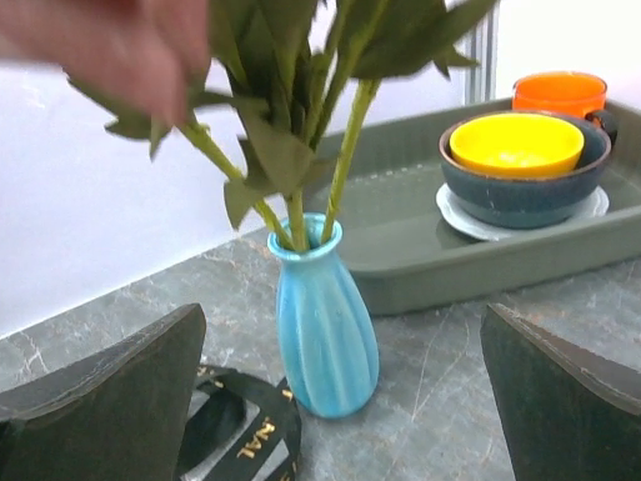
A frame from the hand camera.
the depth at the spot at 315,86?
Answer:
about 170mm
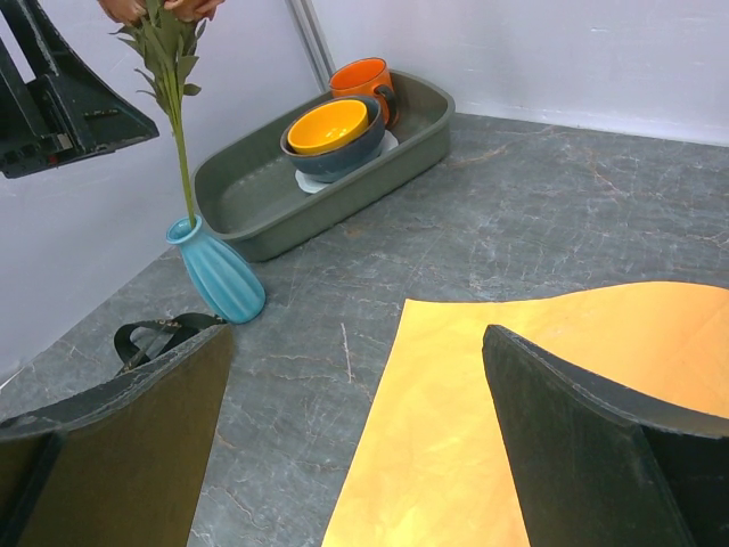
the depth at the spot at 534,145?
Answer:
about 540mm
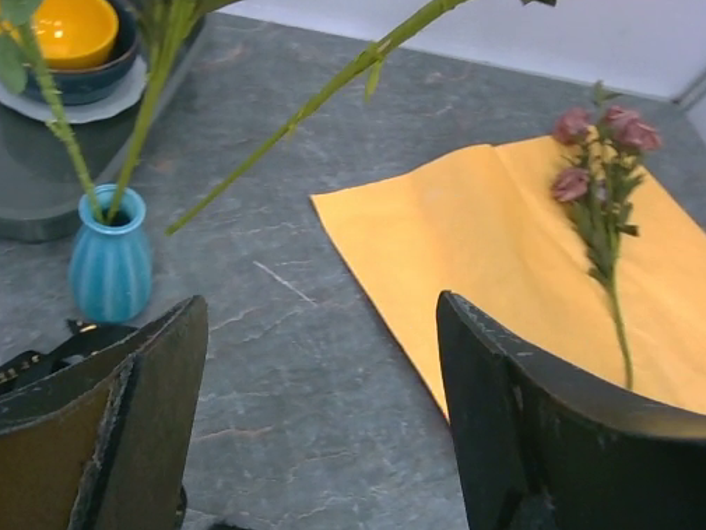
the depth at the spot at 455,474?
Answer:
about 457mm
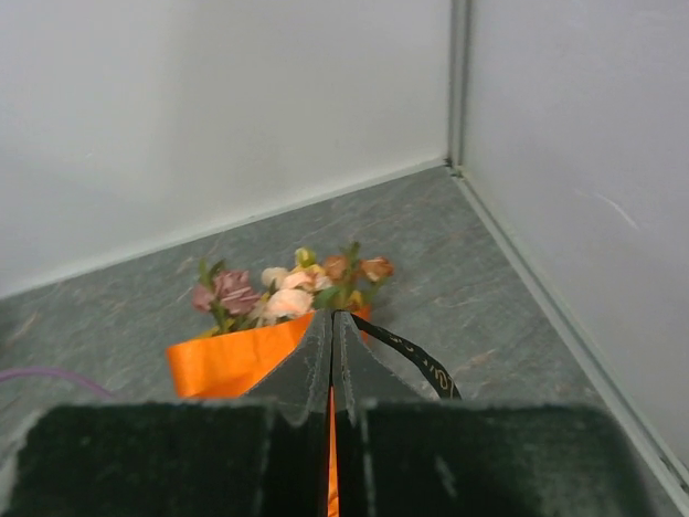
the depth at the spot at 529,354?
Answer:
about 543mm
